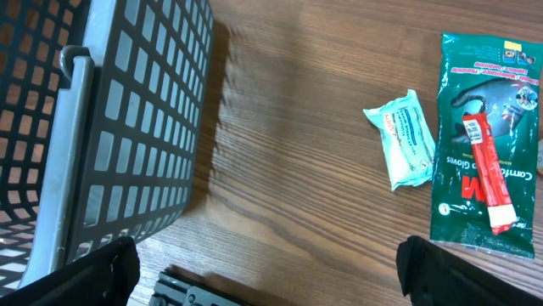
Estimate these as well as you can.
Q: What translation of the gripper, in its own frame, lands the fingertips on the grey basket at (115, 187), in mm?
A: left 115, down 40 and forward 100
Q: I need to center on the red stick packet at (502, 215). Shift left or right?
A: right
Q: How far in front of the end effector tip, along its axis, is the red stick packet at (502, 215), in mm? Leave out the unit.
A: 204
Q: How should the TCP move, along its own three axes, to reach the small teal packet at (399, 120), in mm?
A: right 168, down 48 and forward 275
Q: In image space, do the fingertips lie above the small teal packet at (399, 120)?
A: no
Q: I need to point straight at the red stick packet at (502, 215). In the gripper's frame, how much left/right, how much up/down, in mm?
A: right 291 and down 149
